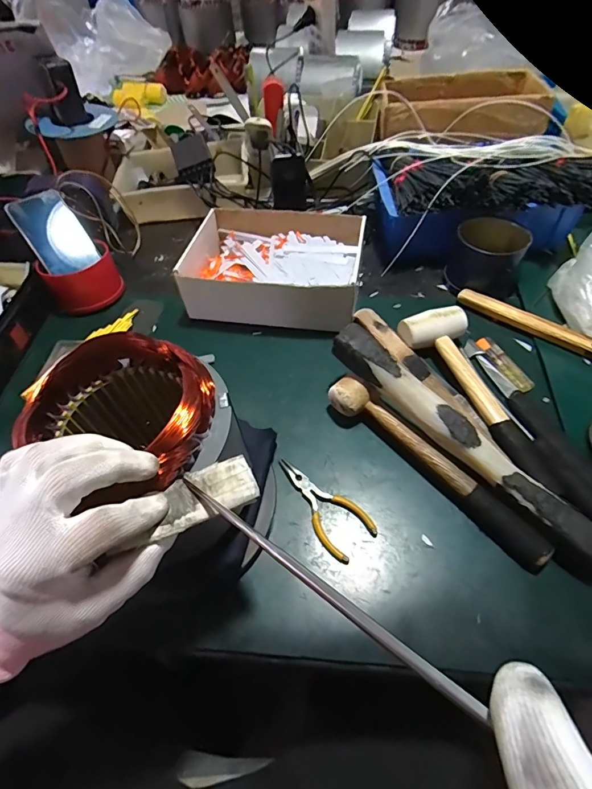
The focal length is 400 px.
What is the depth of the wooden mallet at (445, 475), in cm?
41.2
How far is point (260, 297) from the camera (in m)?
0.55
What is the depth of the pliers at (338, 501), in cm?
40.8
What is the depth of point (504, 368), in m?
0.49
